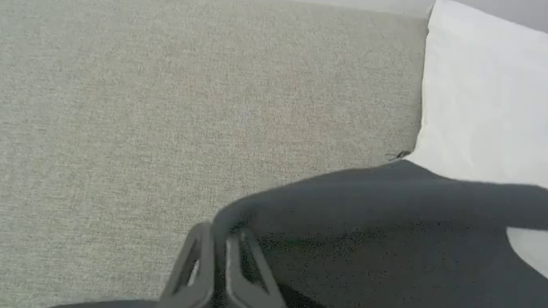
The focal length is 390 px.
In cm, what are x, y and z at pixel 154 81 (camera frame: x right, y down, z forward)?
(-8.0, -4.8, 25.6)

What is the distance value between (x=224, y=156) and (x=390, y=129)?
10.8cm

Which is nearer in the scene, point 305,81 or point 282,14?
point 305,81

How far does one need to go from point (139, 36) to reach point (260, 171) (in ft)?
0.505

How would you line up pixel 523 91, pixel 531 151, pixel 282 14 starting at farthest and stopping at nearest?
pixel 282 14, pixel 523 91, pixel 531 151

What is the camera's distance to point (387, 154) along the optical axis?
0.241 meters

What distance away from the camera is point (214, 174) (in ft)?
0.693

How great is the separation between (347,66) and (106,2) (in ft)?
0.674

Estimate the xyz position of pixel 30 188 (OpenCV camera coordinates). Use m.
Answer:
(-0.125, 0.018, 0.189)

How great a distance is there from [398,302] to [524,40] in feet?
0.954

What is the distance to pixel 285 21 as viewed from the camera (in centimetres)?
34.2

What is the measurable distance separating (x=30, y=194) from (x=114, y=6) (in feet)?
0.637

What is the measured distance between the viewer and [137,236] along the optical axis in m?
0.181

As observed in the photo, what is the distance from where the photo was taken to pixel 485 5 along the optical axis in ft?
1.696

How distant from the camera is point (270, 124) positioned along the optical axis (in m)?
0.243

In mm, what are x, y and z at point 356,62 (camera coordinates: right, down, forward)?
(60, -67, 305)

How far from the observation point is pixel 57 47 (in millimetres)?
270

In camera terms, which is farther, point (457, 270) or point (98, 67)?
point (98, 67)

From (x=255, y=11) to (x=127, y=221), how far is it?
23.3 cm

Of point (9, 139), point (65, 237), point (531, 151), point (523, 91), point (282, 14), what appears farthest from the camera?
point (282, 14)

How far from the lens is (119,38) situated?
286 millimetres

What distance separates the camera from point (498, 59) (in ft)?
1.112
